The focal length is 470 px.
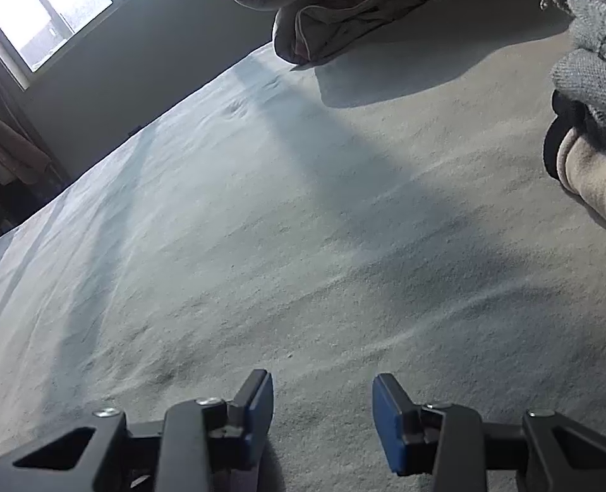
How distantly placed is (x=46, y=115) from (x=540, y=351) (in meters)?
2.653

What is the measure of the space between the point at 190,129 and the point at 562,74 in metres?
0.775

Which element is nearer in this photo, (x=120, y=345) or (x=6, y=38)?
(x=120, y=345)

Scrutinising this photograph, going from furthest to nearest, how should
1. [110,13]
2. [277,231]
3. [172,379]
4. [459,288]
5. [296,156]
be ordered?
[110,13]
[296,156]
[277,231]
[172,379]
[459,288]

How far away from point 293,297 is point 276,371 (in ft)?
0.172

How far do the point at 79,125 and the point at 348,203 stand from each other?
7.813 feet

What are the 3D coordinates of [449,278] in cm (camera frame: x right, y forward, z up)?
(7.0, 21.7, -1.5)

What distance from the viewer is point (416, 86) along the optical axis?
413mm

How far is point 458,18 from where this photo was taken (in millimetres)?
509

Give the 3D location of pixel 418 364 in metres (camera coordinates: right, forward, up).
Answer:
(0.049, 0.191, -0.050)

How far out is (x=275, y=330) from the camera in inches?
10.31

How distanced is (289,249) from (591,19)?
0.238m

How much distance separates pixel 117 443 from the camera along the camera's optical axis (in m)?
0.078

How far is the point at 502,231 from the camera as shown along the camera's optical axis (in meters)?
0.219

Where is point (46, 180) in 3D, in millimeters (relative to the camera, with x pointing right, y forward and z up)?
(-1395, 2272, 370)

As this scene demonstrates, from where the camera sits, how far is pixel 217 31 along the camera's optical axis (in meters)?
2.114

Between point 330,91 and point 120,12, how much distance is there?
6.607ft

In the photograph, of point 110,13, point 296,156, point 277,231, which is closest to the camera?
point 277,231

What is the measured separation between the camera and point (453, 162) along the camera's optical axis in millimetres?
284

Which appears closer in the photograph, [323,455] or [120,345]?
[323,455]

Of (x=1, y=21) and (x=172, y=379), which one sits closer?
(x=172, y=379)

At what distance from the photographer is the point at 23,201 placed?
2.266 m

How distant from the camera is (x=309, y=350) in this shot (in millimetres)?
235
